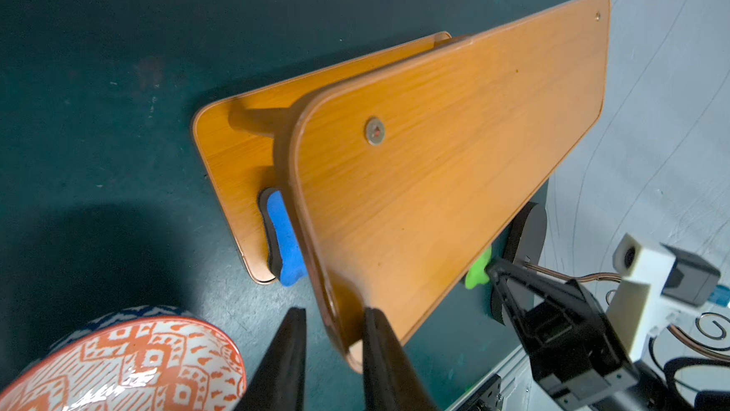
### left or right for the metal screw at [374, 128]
right

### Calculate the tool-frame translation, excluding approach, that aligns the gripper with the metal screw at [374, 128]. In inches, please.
0.5 in right / 2.3 in up

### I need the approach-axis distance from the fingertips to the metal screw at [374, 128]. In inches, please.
0.9 in

